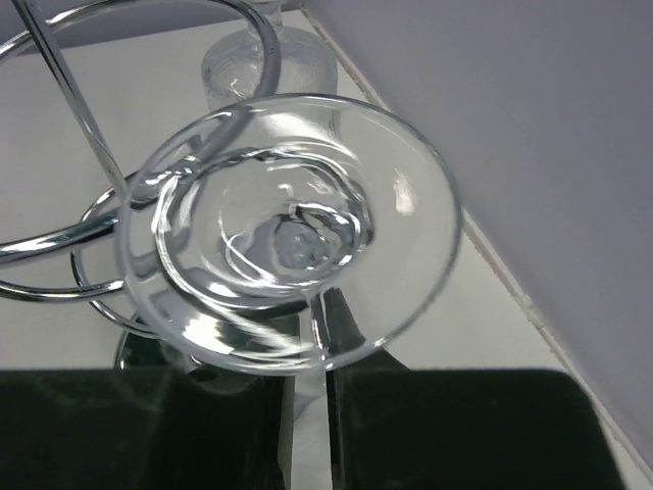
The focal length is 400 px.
(1) Report the depth value at the spot at pixel 465,21.
Solution: Roughly 0.330 m
(2) Tell me how far into the scene the spot at pixel 430,108 sits, measured from the camera.
Solution: Roughly 0.417 m
(3) need distance the spot at pixel 430,108 to the spot at pixel 496,132
Solution: Roughly 0.102 m
(4) Find the depth of the spot at pixel 460,47.
Solution: Roughly 0.344 m
(5) What depth does the camera see the spot at pixel 302,150 at?
Solution: Roughly 0.095 m
